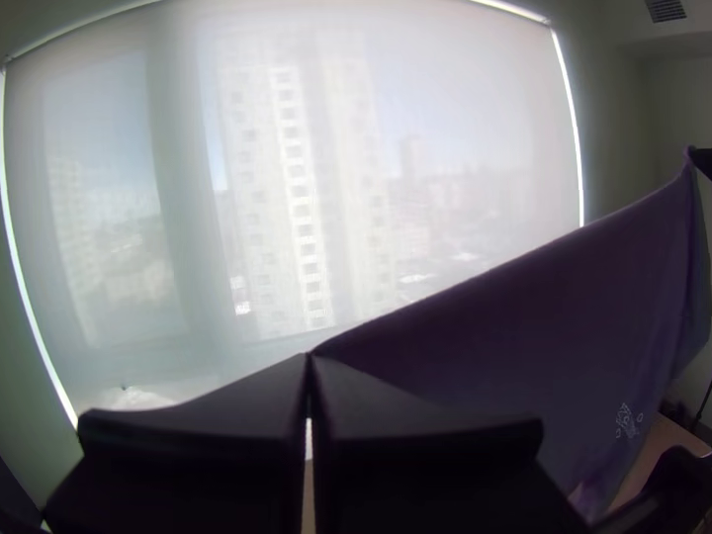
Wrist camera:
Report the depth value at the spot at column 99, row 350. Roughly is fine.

716 millimeters.

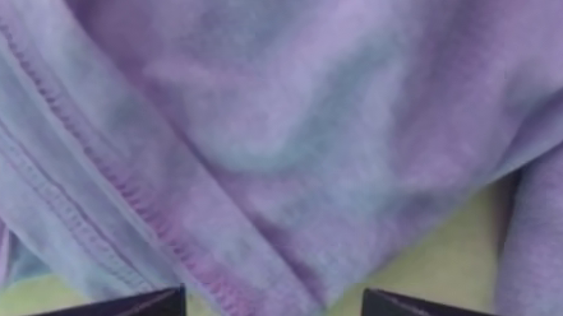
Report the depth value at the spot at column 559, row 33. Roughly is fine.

85 millimeters.

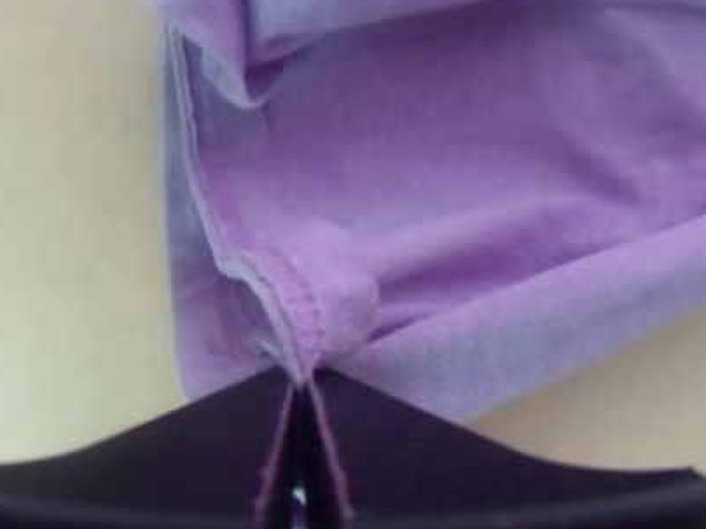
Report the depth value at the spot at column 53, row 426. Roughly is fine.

180 millimeters.

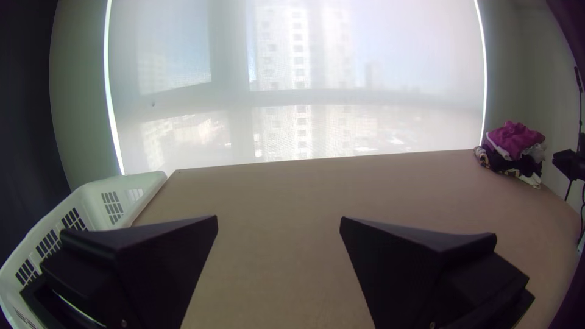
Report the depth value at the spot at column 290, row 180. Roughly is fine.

429 millimeters.

